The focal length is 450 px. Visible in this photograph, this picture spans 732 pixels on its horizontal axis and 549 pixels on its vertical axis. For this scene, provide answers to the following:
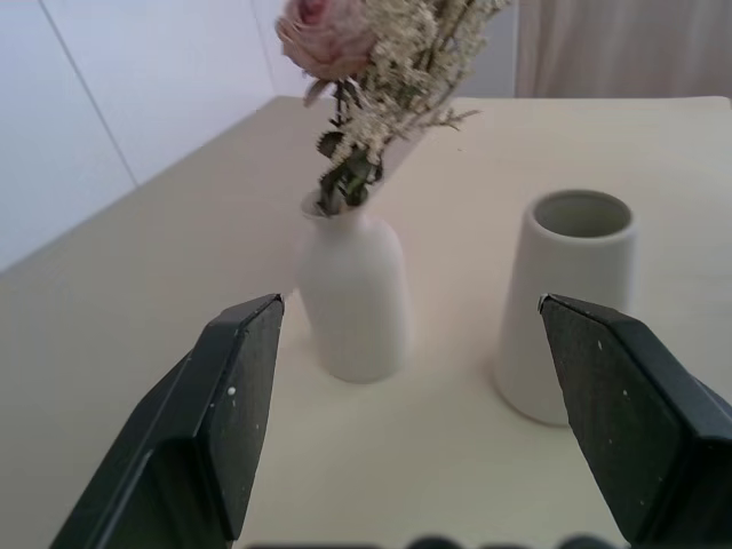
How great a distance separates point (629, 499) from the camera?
7.1 centimetres

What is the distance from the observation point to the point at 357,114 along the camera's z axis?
0.212 m

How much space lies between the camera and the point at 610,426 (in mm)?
76

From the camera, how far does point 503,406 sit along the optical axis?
1.042 feet

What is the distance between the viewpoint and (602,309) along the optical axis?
0.088 m

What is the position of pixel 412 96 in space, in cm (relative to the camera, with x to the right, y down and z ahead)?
(2.2, -8.8, 21.8)

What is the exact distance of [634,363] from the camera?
0.227 feet

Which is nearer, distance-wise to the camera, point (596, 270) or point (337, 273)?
point (596, 270)

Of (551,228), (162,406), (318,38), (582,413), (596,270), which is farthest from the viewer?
(551,228)

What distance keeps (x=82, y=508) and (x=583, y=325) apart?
0.277ft

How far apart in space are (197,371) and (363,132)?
168mm

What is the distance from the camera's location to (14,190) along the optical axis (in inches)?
22.58

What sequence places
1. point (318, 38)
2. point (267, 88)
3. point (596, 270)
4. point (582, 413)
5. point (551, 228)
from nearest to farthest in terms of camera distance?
point (582, 413), point (318, 38), point (596, 270), point (551, 228), point (267, 88)

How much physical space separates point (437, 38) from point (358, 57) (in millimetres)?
42

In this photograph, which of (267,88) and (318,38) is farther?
(267,88)

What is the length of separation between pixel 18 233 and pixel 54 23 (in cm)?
28.1

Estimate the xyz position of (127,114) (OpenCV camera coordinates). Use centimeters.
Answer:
(-37.0, -25.0, 68.6)

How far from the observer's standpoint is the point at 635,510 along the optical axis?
0.230 feet

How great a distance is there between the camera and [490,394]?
0.327 meters

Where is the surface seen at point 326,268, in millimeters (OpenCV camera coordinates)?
(-27, -6, 292)

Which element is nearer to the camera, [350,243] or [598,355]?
[598,355]

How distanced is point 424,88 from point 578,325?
166 millimetres

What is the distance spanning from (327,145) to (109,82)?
1.964 ft
